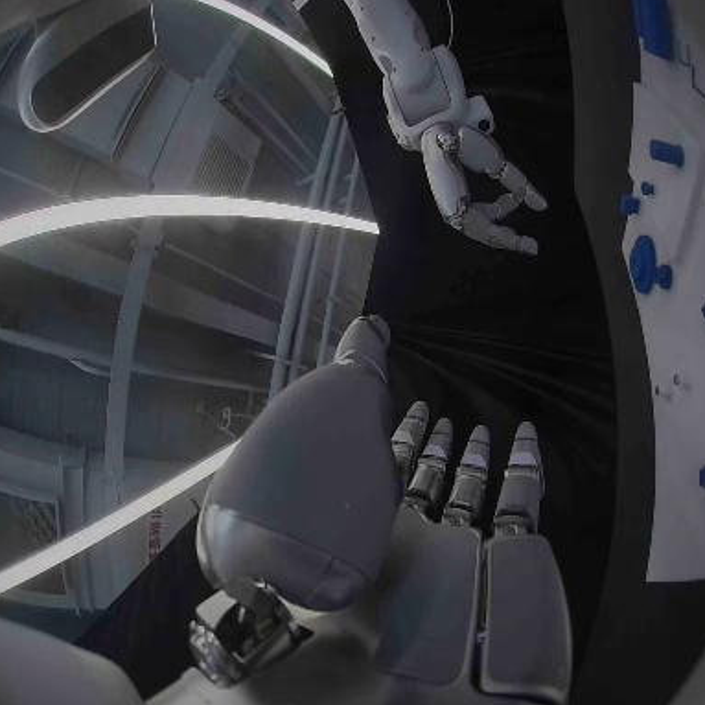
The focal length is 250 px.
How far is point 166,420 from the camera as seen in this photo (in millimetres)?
1955

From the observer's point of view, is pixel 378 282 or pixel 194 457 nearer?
pixel 378 282

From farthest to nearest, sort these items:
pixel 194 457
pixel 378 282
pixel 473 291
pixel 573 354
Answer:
pixel 194 457 → pixel 378 282 → pixel 473 291 → pixel 573 354

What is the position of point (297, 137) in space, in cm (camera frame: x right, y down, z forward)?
(-65.5, -206.5, 256.4)

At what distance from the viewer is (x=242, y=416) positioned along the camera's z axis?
89.94 inches

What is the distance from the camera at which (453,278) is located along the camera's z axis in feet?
4.036

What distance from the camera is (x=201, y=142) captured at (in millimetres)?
1770

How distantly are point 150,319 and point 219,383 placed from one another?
76.1cm

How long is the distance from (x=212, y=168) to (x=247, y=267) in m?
0.853

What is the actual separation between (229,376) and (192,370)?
35.5 centimetres

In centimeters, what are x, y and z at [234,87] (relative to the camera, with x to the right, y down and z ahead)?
(-121.5, -221.1, 189.6)

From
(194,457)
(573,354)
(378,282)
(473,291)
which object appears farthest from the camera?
(194,457)

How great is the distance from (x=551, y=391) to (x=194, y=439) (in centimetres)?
276.3

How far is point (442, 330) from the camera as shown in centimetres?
118.1

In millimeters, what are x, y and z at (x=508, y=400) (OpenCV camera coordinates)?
(609, 148, 867)

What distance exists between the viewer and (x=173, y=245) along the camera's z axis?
1.696m

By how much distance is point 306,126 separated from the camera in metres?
2.644

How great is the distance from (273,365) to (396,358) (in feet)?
5.311

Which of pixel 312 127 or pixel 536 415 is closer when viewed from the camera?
pixel 536 415

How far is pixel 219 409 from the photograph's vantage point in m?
2.180

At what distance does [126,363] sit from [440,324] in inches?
83.00

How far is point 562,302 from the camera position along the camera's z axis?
0.845m

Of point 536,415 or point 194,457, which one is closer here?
point 536,415
